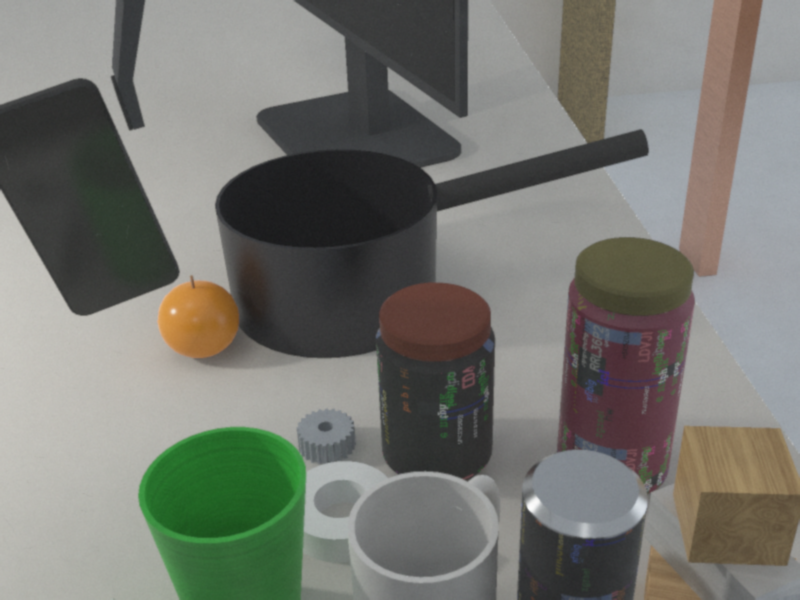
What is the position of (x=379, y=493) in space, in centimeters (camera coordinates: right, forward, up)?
(-1.0, 46.5, -9.2)

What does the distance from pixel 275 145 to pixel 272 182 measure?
26.5 centimetres

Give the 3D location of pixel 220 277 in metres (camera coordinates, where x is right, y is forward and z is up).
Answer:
(-0.153, 0.832, 0.019)

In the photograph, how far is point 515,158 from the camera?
1015 millimetres

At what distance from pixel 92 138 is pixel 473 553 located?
292 millimetres

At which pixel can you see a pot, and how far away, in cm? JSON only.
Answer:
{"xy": [348, 210], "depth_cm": 84.2}

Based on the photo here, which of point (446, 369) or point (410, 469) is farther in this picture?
point (410, 469)

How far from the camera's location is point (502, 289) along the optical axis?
80.1 cm

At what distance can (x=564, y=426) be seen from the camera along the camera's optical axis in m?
0.589

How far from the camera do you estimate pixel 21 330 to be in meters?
0.773

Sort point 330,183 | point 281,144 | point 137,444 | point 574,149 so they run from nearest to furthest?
point 137,444, point 574,149, point 330,183, point 281,144

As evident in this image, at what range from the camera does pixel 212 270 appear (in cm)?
84.2

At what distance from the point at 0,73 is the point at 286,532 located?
41.14 inches

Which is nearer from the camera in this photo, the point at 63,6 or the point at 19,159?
the point at 19,159

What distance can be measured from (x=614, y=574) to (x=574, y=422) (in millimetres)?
170

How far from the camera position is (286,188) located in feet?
2.692

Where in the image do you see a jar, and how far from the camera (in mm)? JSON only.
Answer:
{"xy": [626, 353], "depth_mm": 529}

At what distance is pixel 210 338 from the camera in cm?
70.6

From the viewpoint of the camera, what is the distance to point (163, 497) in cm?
49.0
